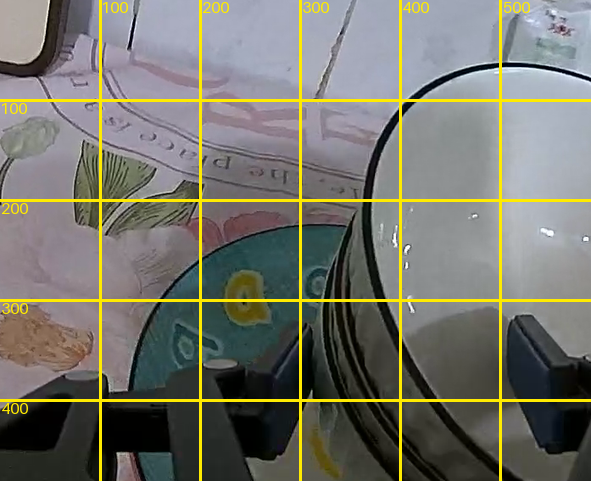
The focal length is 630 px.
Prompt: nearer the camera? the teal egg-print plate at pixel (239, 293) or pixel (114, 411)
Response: Pixel (114, 411).

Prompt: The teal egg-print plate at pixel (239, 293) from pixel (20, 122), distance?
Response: ~0.194 meters.

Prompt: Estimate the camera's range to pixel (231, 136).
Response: ~0.407 meters.

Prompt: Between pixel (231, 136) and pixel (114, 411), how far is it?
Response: ~0.323 meters.

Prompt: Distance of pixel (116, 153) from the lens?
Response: ~0.364 meters.

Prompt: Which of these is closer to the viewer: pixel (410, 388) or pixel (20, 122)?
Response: Pixel (410, 388).

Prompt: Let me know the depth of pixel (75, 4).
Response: ~0.425 meters.

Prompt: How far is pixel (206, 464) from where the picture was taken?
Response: ~0.077 meters.

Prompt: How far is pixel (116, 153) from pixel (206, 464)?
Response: ~0.312 meters.

